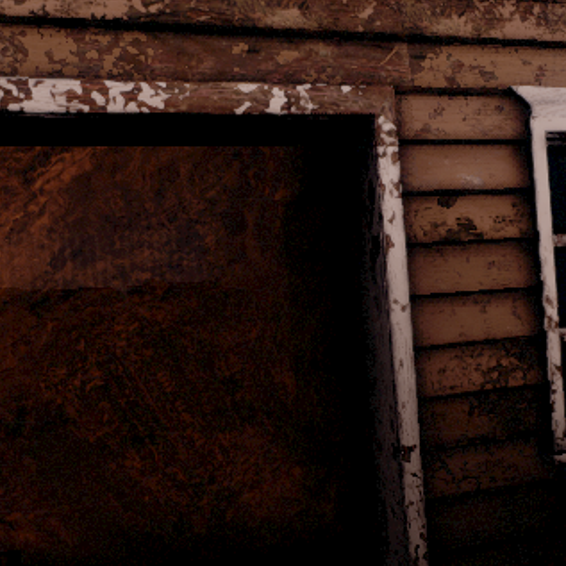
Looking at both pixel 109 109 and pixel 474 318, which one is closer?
pixel 109 109

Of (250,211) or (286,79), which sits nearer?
(286,79)

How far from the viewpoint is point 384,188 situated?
2.24m

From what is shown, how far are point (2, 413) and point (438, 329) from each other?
130 inches

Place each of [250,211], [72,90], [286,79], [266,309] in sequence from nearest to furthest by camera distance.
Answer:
[72,90] → [286,79] → [266,309] → [250,211]

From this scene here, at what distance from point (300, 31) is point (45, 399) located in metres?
3.26

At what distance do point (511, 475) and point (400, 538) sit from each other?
589mm

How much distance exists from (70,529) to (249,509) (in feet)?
4.38

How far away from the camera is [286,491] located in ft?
15.3

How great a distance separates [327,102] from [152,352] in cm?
281

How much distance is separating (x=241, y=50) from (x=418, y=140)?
0.79m

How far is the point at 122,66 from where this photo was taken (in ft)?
7.08

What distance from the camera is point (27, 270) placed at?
43.3 ft

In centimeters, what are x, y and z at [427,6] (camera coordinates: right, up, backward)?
(61, 115, -248)

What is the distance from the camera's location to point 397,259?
2229 mm

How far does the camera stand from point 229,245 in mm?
7218

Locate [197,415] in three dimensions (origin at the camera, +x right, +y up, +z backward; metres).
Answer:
(-0.68, -1.07, -4.50)

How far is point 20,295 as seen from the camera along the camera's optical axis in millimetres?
4264

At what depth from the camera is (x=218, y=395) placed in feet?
14.8

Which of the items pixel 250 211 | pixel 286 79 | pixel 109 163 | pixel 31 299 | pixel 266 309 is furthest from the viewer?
pixel 109 163

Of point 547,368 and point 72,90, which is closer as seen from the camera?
point 72,90

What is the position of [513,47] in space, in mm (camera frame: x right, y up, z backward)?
(1008, 1018, -2567)

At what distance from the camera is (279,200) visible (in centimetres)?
452
